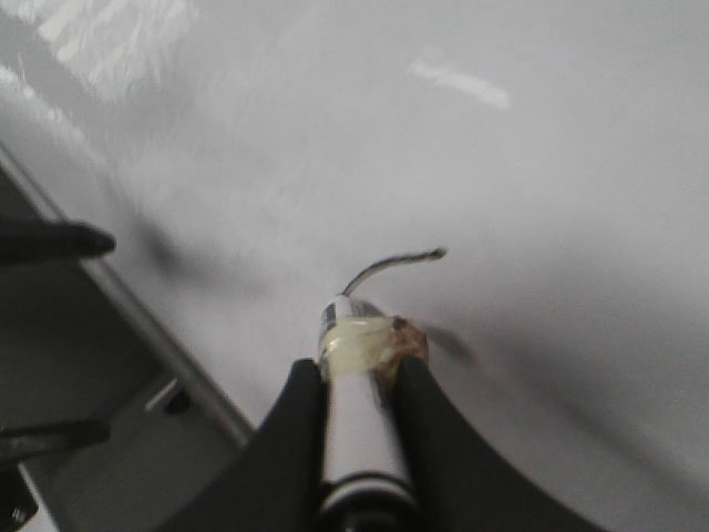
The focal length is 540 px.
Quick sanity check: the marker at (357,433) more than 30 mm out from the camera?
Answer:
Yes.
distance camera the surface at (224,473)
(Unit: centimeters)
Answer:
7.4
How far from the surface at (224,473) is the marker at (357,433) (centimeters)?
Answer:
1.9
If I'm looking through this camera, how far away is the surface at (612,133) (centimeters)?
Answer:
12.9
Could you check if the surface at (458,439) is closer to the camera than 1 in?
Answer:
No.
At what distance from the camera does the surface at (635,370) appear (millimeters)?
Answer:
135
